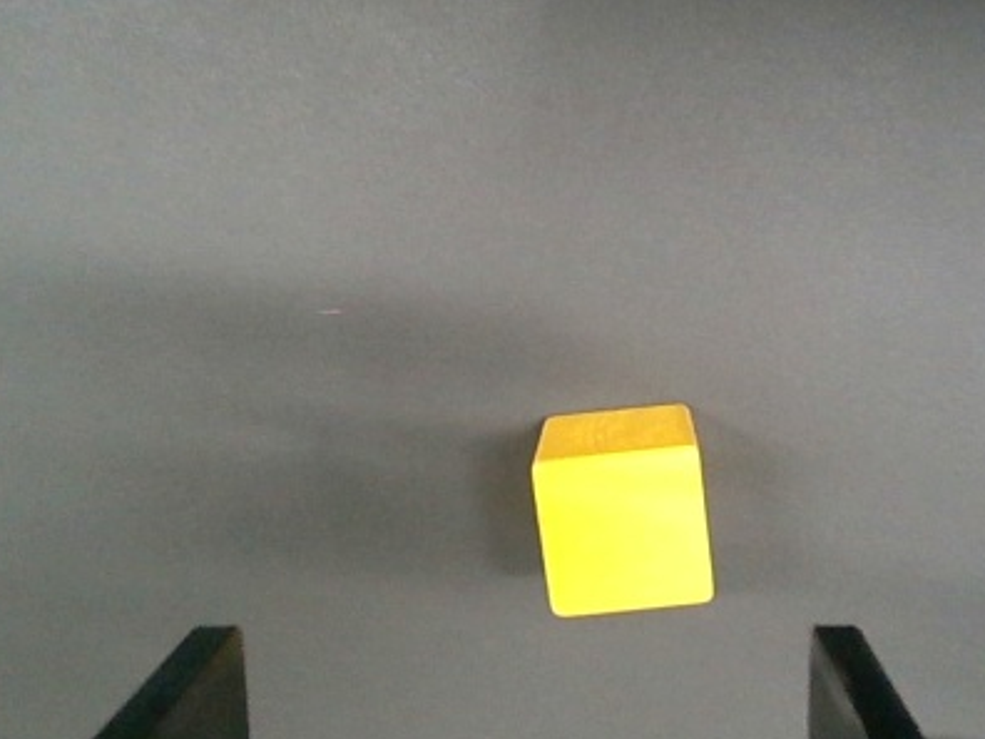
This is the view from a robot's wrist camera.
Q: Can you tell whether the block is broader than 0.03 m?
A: Yep
